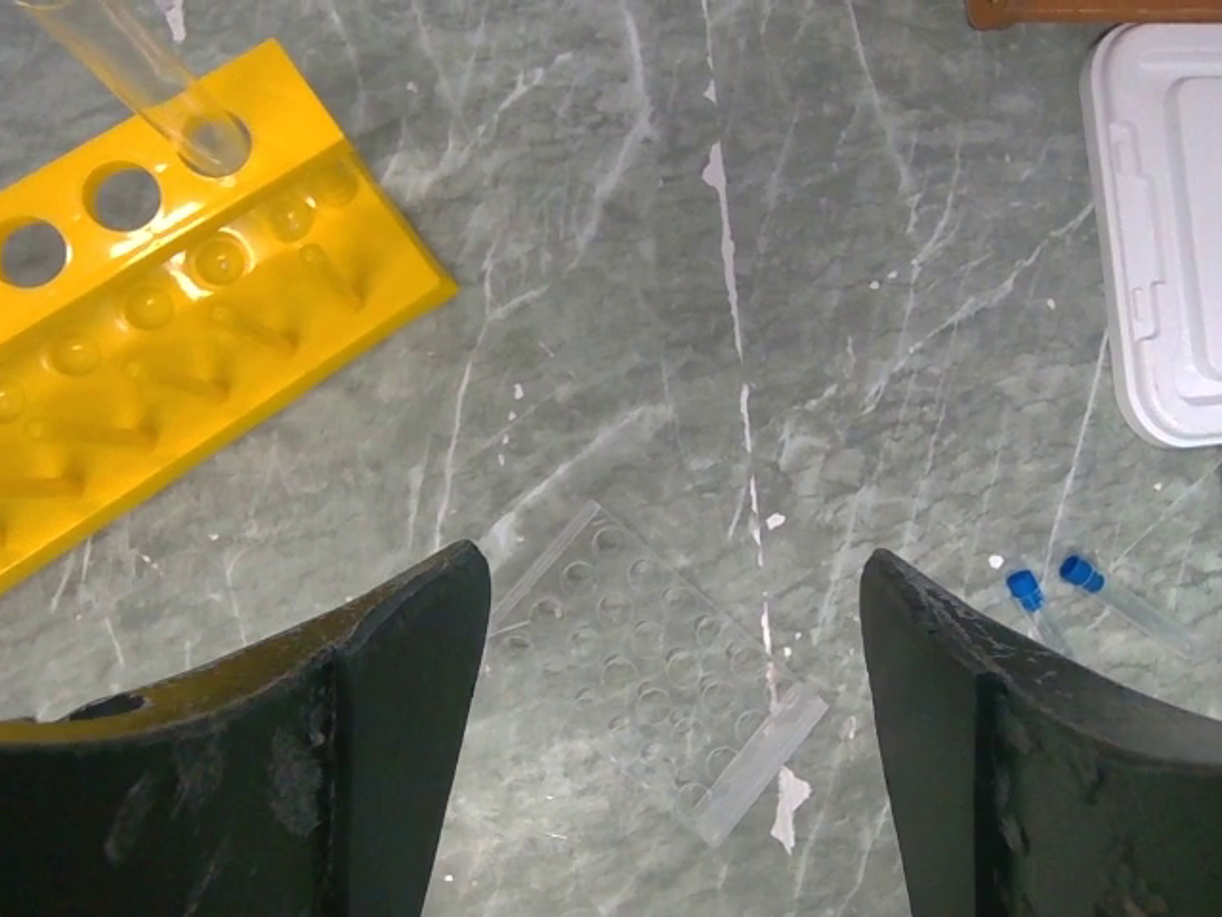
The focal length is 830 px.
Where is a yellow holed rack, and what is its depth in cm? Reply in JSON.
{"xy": [109, 371], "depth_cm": 31.9}
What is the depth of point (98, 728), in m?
0.066
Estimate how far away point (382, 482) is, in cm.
34.9
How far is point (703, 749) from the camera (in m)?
0.369
